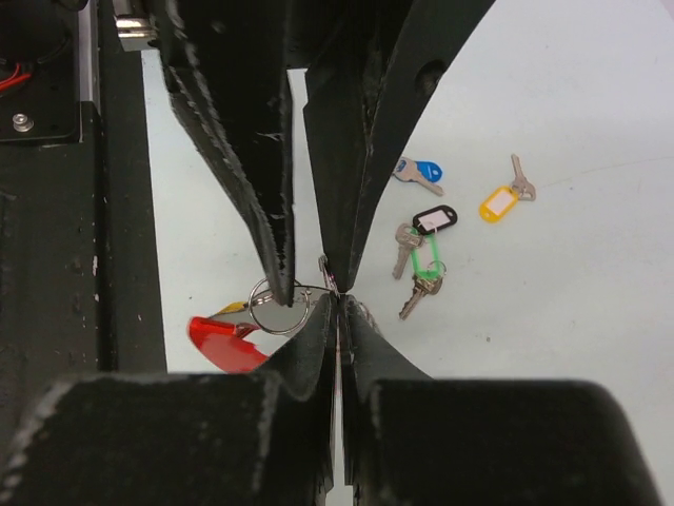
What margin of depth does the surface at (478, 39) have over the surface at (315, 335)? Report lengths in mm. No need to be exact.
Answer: 374 mm behind.
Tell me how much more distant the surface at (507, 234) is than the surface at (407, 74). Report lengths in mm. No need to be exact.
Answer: By about 289 mm.
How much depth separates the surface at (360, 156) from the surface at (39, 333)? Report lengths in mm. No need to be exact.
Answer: I'd say 165 mm.
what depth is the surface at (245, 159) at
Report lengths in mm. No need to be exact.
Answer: 96 mm or so.
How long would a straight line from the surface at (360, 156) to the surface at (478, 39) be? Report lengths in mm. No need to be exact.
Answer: ~456 mm
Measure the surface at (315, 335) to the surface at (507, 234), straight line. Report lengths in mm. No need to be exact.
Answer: Just about 326 mm.
